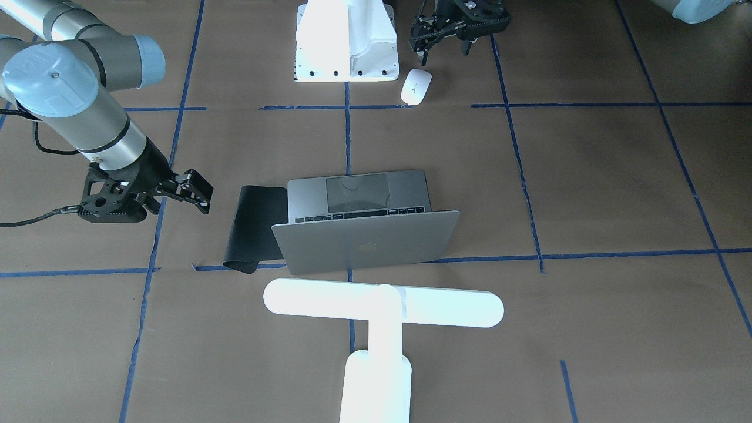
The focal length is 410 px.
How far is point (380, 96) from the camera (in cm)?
101.6
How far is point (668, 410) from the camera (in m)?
0.75
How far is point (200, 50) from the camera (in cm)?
105.4
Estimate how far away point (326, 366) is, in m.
0.75
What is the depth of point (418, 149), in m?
0.96
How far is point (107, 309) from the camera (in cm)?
78.0
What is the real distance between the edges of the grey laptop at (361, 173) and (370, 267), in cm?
21.6
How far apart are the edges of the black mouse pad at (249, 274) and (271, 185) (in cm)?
19.8
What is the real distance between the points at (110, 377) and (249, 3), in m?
0.97
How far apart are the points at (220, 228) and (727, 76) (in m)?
1.37
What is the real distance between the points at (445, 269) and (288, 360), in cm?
35.5
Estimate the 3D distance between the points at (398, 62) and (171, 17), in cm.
62.3
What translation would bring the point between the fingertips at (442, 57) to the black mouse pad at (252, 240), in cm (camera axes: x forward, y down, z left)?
4.6, 36.1, 38.6
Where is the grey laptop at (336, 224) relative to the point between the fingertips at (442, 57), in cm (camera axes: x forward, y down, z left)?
-14.1, 32.4, 19.3
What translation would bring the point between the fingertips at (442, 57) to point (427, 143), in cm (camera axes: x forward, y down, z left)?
17.5, 13.8, 0.7
